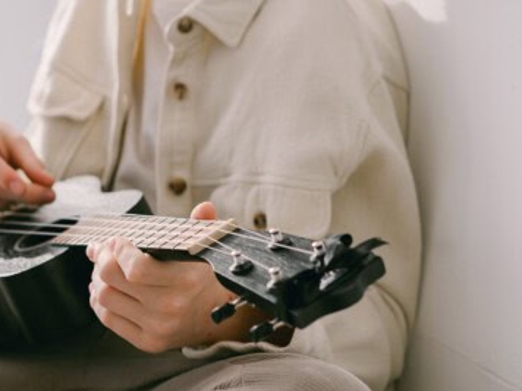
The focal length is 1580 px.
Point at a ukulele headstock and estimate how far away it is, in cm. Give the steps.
Position in the image: (292, 276)
Opposite edges: (217, 276), (383, 274)
Span in the image = √((383 - 217)² + (276 - 274)²) = 166 px
Physical span ≈ 12.9 cm
Distance from the camera = focal length · physical span / span in the image = 1580 · 12.9 / 166 = 122.8 cm
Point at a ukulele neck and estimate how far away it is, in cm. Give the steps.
Position in the image: (148, 232)
Opposite edges: (52, 239), (230, 232)
Span in the image = √((230 - 52)² + (239 - 232)²) = 178 px
Physical span ≈ 16.3 cm
Distance from the camera = focal length · physical span / span in the image = 1580 · 16.3 / 178 = 144.7 cm
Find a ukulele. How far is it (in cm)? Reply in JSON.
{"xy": [56, 268], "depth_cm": 155.4}
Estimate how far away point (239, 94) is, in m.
1.699
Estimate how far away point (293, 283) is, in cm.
122.7
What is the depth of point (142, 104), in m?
1.818
